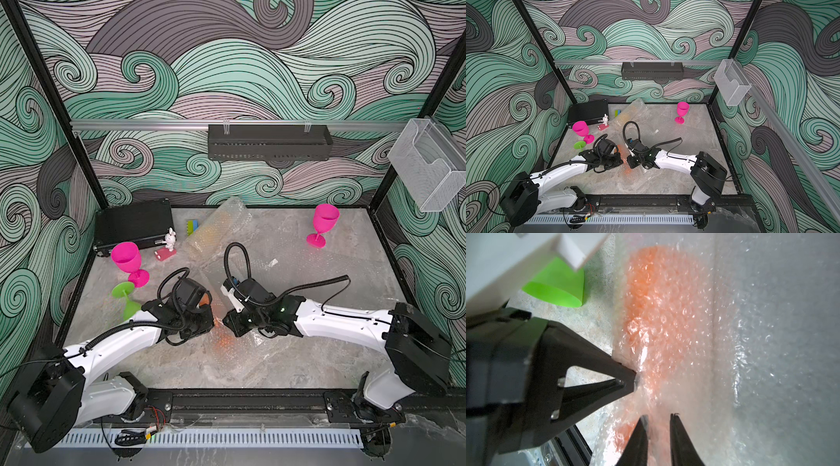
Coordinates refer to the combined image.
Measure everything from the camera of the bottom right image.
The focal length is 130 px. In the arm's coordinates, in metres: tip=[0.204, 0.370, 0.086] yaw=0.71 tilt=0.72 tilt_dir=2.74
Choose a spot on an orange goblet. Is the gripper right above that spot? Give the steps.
Orange goblet: at (648, 300)
Where the gripper would land: (677, 402)
Gap right in the picture ~ -0.007 m
Gap up in the picture ~ 0.089 m
Picture right, in the arm's axes = (cos(yaw), sin(yaw)) = (cos(0.71), sin(0.71)) = (0.758, 0.652)
Picture up, in the arm's axes = (-sin(yaw), cos(yaw)) = (-0.652, 0.758)
Move = gap right * picture right + gap up * picture up = -0.007 * (0.758, 0.652) + 0.089 * (-0.652, 0.758) = (-0.063, 0.063) m
Target = tip + move = (0.204, 0.370) + (-0.063, 0.063) = (0.141, 0.433) m
Distance to move = sqrt((-0.063)**2 + 0.063**2) = 0.089 m
Lined up (within 0.02 m)? 0.089 >= 0.02, so no
